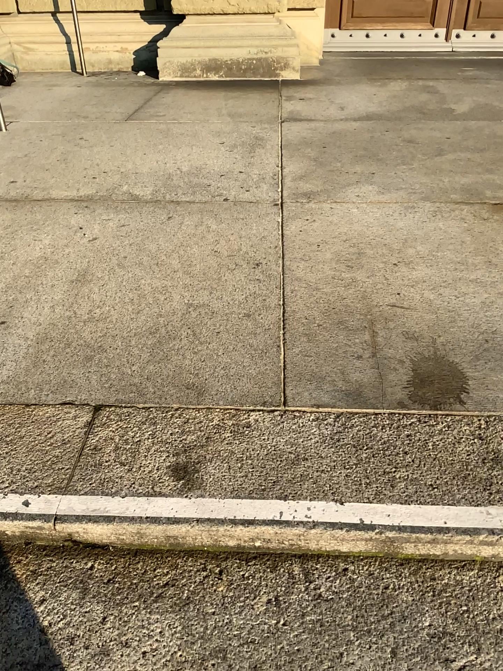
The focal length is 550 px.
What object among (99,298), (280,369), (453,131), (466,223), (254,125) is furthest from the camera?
(254,125)

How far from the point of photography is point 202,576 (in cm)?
117

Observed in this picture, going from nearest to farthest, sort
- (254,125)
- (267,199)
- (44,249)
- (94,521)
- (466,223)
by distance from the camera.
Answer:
(94,521)
(44,249)
(466,223)
(267,199)
(254,125)

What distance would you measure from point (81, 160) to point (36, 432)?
7.16 ft

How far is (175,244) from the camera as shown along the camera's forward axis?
2.19 metres

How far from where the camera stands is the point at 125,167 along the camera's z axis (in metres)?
2.97

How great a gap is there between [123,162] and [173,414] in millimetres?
2073

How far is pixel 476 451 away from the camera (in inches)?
49.9

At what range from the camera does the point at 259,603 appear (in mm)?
1124

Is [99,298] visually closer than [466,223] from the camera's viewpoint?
Yes

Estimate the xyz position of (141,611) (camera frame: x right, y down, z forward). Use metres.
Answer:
(-0.22, 0.57, 1.11)

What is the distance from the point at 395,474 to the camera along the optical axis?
48.1 inches

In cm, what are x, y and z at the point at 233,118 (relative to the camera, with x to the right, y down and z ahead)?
(-12, -148, 391)

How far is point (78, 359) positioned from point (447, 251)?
140 centimetres

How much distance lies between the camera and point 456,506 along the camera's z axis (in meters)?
1.15

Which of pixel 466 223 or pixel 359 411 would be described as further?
pixel 466 223

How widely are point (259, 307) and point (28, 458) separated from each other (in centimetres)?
84

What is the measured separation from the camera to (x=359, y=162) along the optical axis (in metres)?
2.97

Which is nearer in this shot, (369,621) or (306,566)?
(369,621)

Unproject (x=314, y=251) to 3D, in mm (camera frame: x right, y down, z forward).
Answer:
(243, -291, 2109)

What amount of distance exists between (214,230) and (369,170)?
1045mm

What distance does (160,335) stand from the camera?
65.6 inches

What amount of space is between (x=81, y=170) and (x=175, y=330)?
5.43 ft
